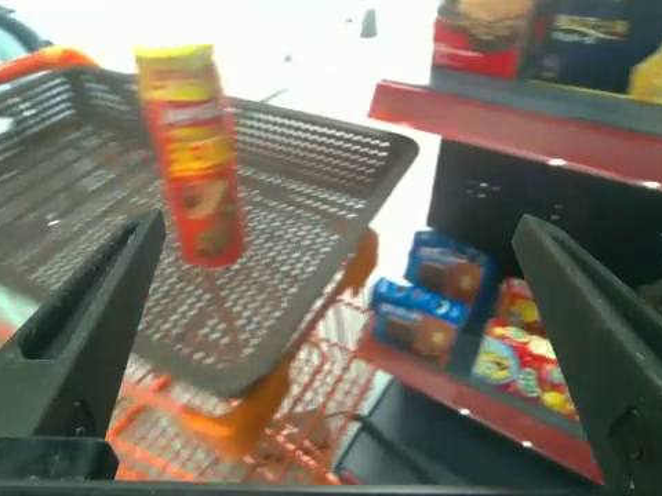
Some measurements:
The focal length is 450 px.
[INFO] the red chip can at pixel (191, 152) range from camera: 34.3 centimetres
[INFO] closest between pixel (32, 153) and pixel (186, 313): pixel (186, 313)
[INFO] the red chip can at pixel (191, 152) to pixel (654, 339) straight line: 31.9 centimetres
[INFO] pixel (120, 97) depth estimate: 60.6 centimetres
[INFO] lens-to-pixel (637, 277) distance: 64.4 centimetres
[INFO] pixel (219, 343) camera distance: 37.1 centimetres
